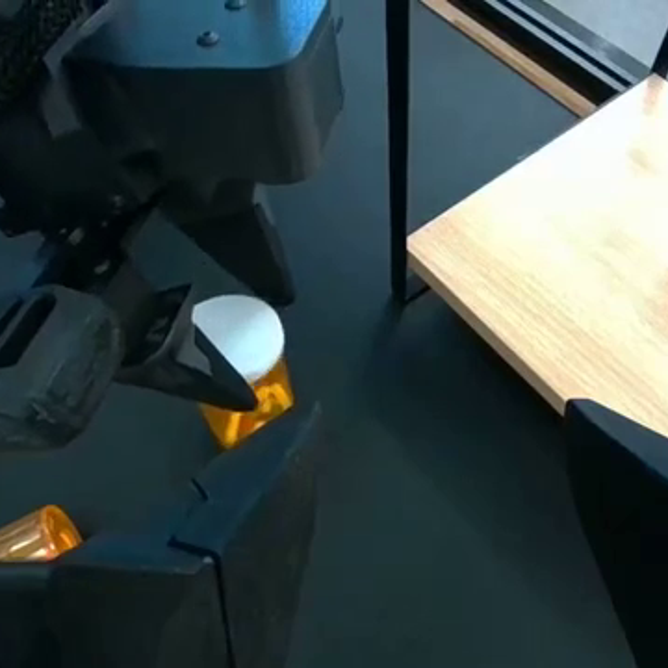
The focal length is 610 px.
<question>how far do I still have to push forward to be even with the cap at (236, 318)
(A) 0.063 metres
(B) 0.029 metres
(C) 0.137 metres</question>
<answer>(C)</answer>
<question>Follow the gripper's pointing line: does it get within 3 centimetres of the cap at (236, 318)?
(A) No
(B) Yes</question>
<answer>(A)</answer>
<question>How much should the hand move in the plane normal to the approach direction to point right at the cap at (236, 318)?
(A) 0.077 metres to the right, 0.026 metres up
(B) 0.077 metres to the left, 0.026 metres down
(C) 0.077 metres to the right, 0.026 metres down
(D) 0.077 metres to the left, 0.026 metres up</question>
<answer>(B)</answer>
